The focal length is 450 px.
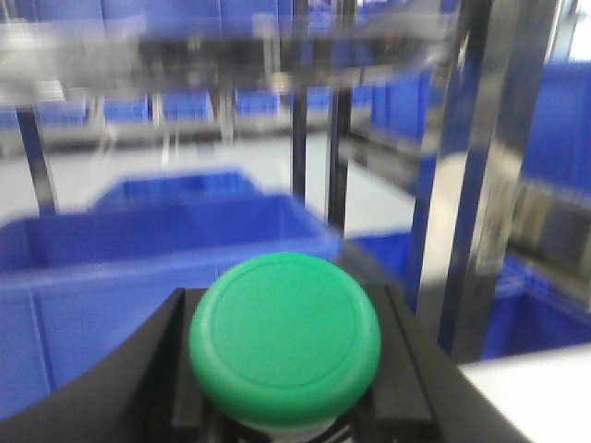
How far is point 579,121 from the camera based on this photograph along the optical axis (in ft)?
1.887

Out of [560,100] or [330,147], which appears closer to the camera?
[560,100]

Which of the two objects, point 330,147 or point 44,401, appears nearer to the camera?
point 44,401

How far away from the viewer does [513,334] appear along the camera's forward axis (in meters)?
1.178

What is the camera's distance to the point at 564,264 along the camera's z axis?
1.687 feet

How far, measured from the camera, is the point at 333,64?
44.9 centimetres

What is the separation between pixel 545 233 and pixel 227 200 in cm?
49.7

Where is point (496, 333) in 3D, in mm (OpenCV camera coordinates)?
(543, 339, 1174)

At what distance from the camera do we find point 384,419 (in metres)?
0.074

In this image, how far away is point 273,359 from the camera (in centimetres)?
8.1

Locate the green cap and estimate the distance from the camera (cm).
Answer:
(284, 337), 8.5 cm

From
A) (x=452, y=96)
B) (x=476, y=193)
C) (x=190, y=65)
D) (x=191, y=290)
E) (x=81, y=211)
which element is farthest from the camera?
(x=81, y=211)

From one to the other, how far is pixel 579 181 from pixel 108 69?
572mm

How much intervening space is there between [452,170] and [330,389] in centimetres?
48.3

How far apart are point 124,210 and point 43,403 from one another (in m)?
0.764

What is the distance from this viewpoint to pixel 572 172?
0.597 m

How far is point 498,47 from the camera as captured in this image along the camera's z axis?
1.661 feet

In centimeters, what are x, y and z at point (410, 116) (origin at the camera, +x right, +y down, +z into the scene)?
(28.9, -19.3, 104.4)
